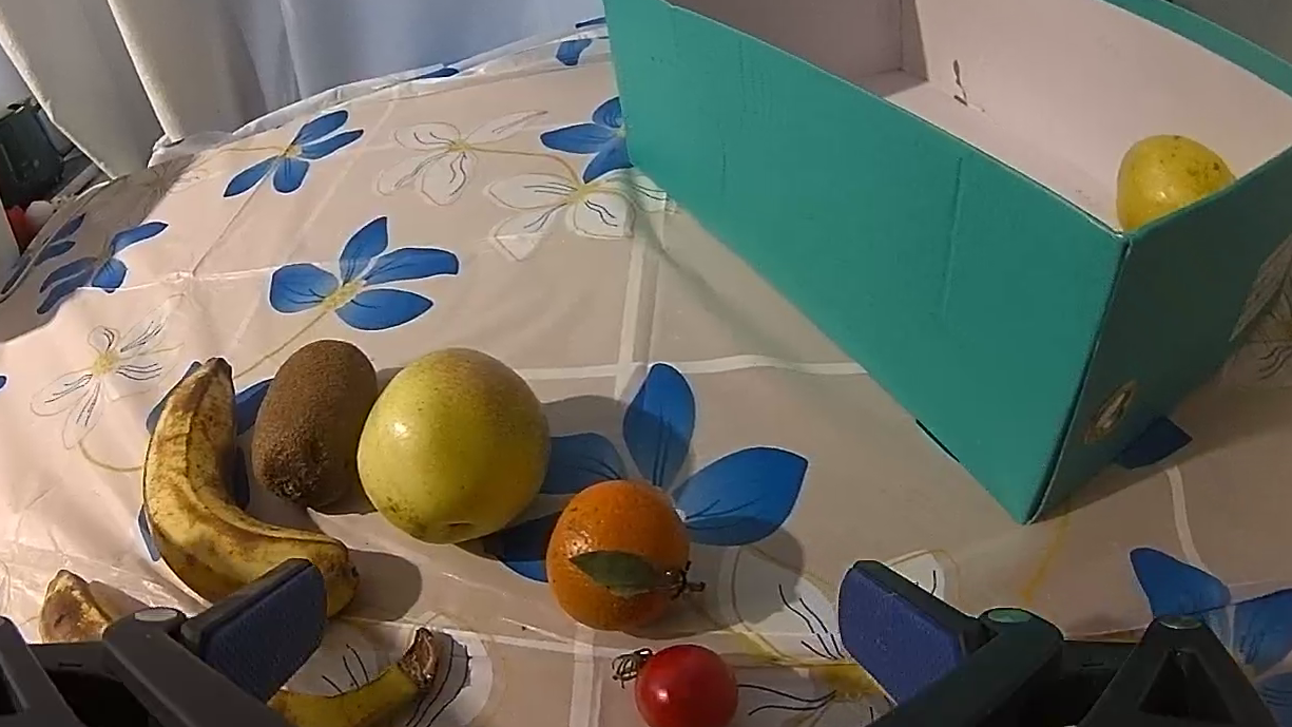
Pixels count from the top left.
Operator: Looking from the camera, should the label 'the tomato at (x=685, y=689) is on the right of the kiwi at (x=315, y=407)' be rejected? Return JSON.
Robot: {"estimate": "no"}
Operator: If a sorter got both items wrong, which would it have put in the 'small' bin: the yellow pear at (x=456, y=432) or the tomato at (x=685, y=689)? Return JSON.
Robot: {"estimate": "the yellow pear"}
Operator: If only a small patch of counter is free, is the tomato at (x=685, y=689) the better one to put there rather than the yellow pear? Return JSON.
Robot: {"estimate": "yes"}
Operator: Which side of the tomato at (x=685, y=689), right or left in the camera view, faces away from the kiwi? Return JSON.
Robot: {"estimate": "right"}
